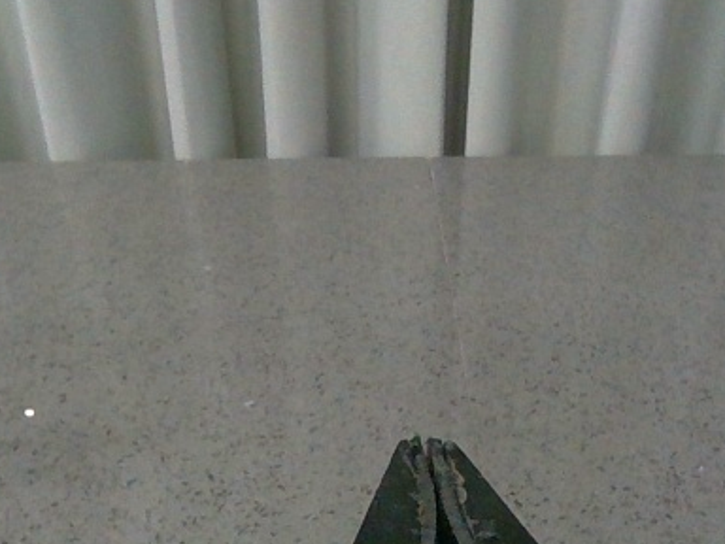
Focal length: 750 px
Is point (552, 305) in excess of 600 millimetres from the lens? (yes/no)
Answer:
No
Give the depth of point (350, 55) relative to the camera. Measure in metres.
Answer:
0.666 metres
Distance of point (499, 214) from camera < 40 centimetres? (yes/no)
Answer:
No
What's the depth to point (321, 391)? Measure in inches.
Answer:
14.8 inches
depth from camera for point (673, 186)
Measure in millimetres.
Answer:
606 millimetres
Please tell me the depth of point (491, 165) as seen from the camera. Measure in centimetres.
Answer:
64.7 centimetres
